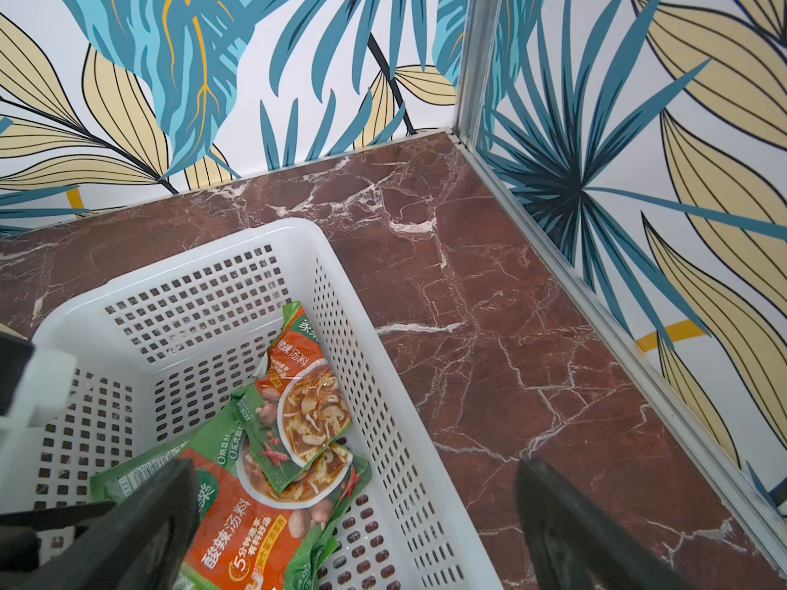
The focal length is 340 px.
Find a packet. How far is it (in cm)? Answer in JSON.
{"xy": [291, 407], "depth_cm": 32.0}
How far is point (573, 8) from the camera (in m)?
0.372
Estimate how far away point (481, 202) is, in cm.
48.9
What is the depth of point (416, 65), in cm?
55.5
